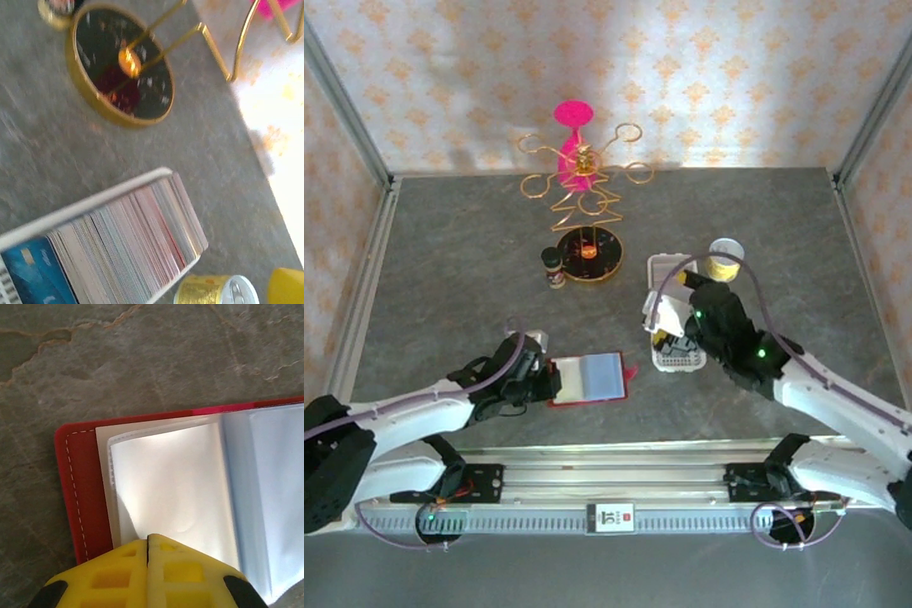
Question: The white tray located at (101, 197): nearer than 100 millimetres to the end effector's fingertips?
Answer: no

Question: The blue card located at (46, 294) on the left side of the tool?
Answer: yes

Question: How far left or right should I steer the arm to line up with the cards located at (131, 235) in mm?
Answer: 3 millimetres right

Question: would 70 millimetres of forward travel leave the gripper short of the cards located at (131, 235)
Answer: yes

